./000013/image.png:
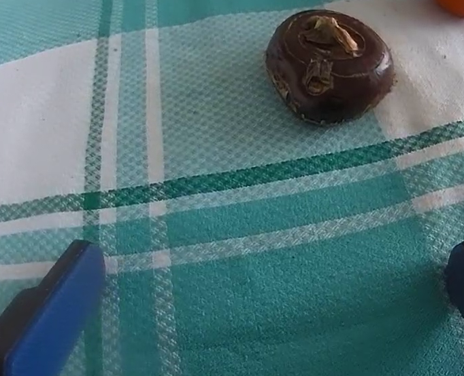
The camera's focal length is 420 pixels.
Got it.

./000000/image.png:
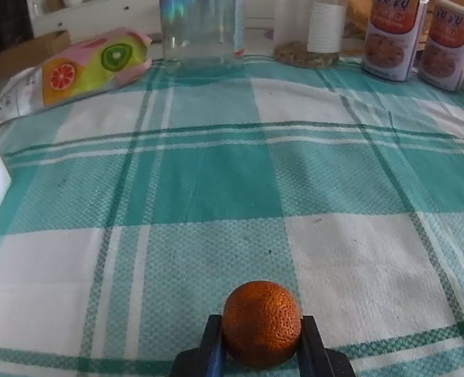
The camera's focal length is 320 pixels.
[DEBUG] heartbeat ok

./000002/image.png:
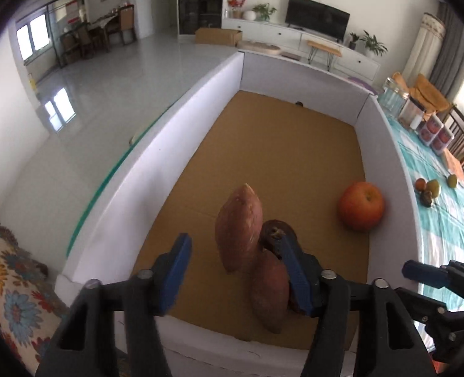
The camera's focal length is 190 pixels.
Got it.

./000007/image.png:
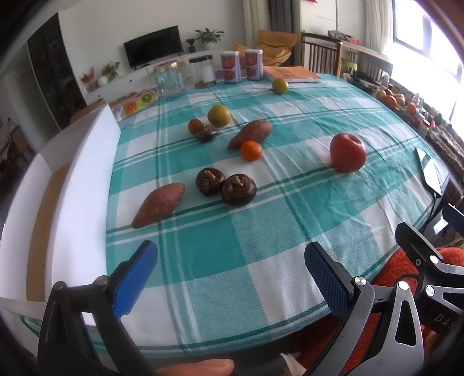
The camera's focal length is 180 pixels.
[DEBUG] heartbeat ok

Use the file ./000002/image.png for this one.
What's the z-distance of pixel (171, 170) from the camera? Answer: Measured from the camera, pixel (171, 170) is 22.2 centimetres away.
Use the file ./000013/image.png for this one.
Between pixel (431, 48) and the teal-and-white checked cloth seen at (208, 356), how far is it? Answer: The 3D distance between the teal-and-white checked cloth seen at (208, 356) and pixel (431, 48) comes to 14.0 centimetres.
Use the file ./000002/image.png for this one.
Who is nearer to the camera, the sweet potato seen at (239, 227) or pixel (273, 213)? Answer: Of the sweet potato seen at (239, 227) and pixel (273, 213), the shallower in depth is the sweet potato seen at (239, 227).
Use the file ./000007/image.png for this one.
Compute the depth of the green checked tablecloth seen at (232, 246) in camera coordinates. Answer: Along the camera's viewing axis, the green checked tablecloth seen at (232, 246) is 20.7 centimetres out.
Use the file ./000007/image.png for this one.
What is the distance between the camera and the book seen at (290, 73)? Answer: In camera coordinates, the book seen at (290, 73) has a depth of 54.8 centimetres.
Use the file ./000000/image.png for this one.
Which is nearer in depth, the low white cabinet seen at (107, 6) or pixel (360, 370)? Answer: Of the low white cabinet seen at (107, 6) and pixel (360, 370), nearest the camera position is pixel (360, 370).
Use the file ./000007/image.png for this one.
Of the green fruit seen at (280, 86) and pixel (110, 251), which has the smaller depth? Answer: Out of the green fruit seen at (280, 86) and pixel (110, 251), closest to the camera is pixel (110, 251).
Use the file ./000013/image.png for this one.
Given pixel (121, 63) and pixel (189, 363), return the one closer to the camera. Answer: Pixel (121, 63) and pixel (189, 363) differ in depth, and the closer of them is pixel (189, 363).
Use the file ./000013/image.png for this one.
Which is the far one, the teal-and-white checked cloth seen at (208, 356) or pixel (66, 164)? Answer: Comparing the teal-and-white checked cloth seen at (208, 356) with pixel (66, 164), the object at greater depth is pixel (66, 164).
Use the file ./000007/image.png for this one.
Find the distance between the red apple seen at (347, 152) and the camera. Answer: The estimated depth of the red apple seen at (347, 152) from the camera is 22.6 centimetres.
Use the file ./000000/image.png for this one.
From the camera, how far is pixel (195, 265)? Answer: The distance between the lens and pixel (195, 265) is 15.1 centimetres.
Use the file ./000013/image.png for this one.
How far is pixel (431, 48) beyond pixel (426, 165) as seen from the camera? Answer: With pixel (426, 165) set to zero depth, pixel (431, 48) sits at 2.5 centimetres.
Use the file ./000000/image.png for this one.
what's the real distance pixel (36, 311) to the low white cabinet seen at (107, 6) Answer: The estimated distance from the low white cabinet seen at (107, 6) to pixel (36, 311) is 271.0 centimetres.
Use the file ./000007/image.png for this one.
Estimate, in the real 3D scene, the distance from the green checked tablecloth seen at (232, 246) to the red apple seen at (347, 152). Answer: The red apple seen at (347, 152) lies at a distance from the green checked tablecloth seen at (232, 246) of about 21.6 centimetres.
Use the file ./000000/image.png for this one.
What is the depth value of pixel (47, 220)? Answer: The depth of pixel (47, 220) is 17.7 centimetres.
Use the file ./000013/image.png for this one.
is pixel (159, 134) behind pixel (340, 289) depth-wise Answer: yep
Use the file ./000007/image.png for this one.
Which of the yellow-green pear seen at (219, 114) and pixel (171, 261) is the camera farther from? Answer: In terms of distance to the camera, between the yellow-green pear seen at (219, 114) and pixel (171, 261) the larger belongs to the yellow-green pear seen at (219, 114).
